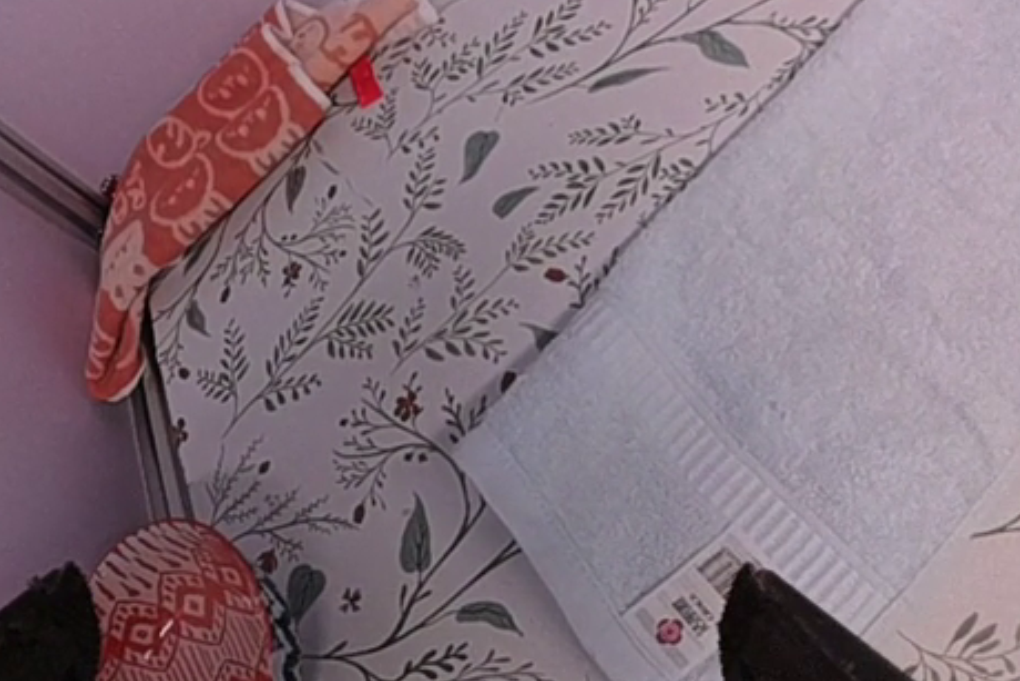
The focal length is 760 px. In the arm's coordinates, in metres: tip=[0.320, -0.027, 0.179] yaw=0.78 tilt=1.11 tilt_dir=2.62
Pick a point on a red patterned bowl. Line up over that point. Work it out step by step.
Red patterned bowl: at (185, 666)
Where the gripper would land: (661, 649)
Error right in the image ≈ -0.205 m
Error up in the image ≈ -0.004 m
Image right, in the arm's axes = (cos(yaw), sin(yaw)) = (cos(0.78), sin(0.78)) = (0.711, 0.703)
Image up, in the arm's axes = (-sin(yaw), cos(yaw)) = (-0.703, 0.711)
Move = error right × image right + error up × image up = -0.205 × (0.711, 0.703) + (-0.004) × (-0.703, 0.711) = (-0.143, -0.147) m
Target = tip + move = (0.320, -0.027) + (-0.143, -0.147) = (0.177, -0.174) m
Length of the move = √((-0.143)² + (-0.147)²) = 0.205 m
Lined up before the move (within 0.02 m)? 0.205 ≥ 0.02, so no
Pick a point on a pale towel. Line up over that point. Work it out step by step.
Pale towel: at (817, 360)
Where the gripper would land: (661, 649)
Error right in the image ≈ 0.070 m
Error up in the image ≈ 0.089 m
Image right, in the arm's axes = (cos(yaw), sin(yaw)) = (cos(0.78), sin(0.78)) = (0.711, 0.703)
Image up, in the arm's axes = (-sin(yaw), cos(yaw)) = (-0.703, 0.711)
Move = error right × image right + error up × image up = 0.070 × (0.711, 0.703) + 0.089 × (-0.703, 0.711) = (-0.013, 0.112) m
Target = tip + move = (0.320, -0.027) + (-0.013, 0.112) = (0.307, 0.085) m
Length of the move = √((-0.013)² + 0.112²) = 0.113 m
Lined up before the move (within 0.02 m)? 0.113 ≥ 0.02, so no
